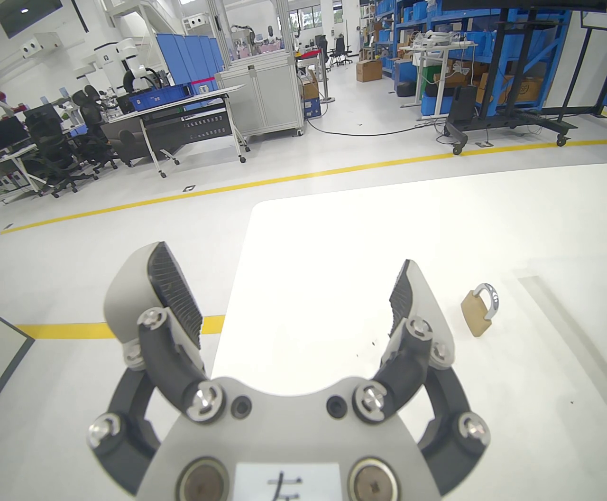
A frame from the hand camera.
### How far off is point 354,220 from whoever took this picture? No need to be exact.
roughly 44 centimeters

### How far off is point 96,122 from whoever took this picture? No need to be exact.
roughly 309 centimeters

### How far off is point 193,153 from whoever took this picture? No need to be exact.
roughly 315 centimeters

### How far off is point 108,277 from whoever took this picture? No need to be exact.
roughly 159 centimeters

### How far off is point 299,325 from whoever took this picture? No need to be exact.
roughly 31 centimeters

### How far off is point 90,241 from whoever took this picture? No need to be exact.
roughly 201 centimeters

